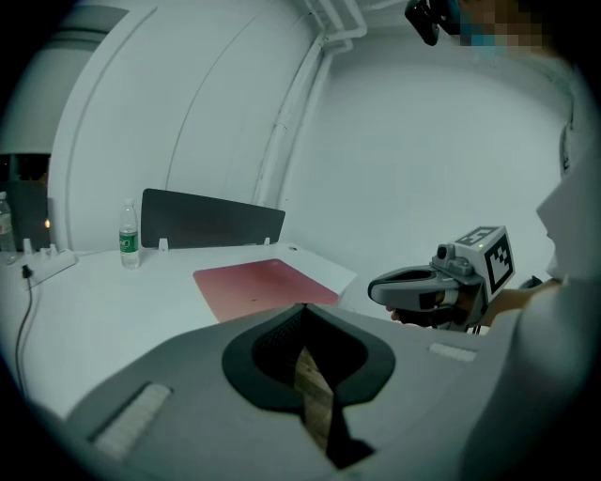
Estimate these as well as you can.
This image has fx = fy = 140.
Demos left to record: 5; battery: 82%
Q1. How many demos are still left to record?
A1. 5 demos

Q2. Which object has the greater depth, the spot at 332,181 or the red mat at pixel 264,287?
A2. spot at 332,181

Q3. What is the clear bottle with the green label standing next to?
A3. A dark upright panel

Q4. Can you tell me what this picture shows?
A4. A fisheye view over a gripper shows a white table with a few items on it, and a person holding another gripper device on the right.

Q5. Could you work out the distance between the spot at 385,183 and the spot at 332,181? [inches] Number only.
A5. 14.3

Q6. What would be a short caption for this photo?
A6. Handheld grippers at a white table

